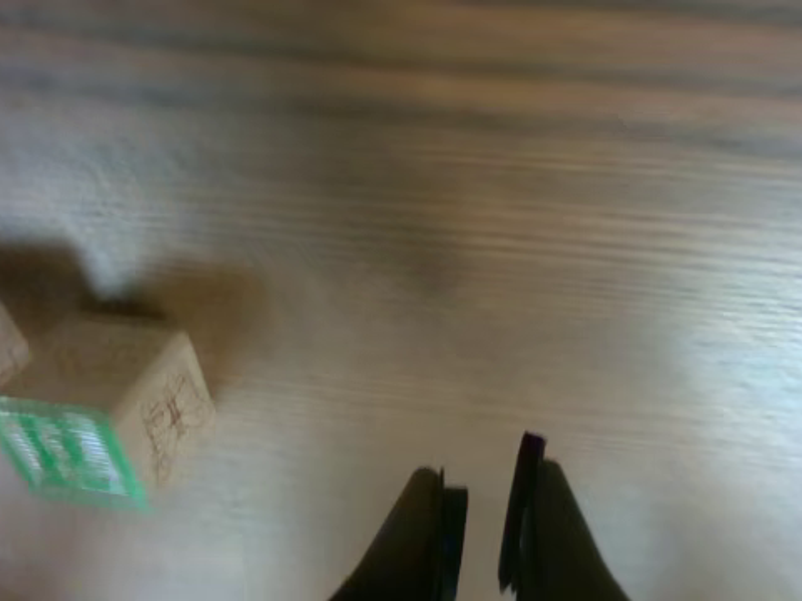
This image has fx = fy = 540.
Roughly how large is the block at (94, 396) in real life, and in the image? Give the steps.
True size: about 4.4 cm
Endpoints: (40, 342), (173, 476)
Apparent size = sqrt((173 - 40)^2 + (476 - 342)^2) = 189 px
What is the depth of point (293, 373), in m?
0.136
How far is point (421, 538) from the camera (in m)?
0.065
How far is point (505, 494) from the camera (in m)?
0.152
